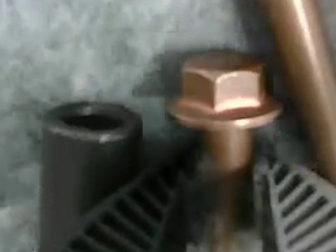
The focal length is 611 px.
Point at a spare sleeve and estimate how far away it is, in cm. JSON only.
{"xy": [83, 157], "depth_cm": 10.8}
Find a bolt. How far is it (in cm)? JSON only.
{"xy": [224, 90], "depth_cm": 10.6}
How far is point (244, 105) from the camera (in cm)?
10.9
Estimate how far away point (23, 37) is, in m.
0.120
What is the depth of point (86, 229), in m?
0.102
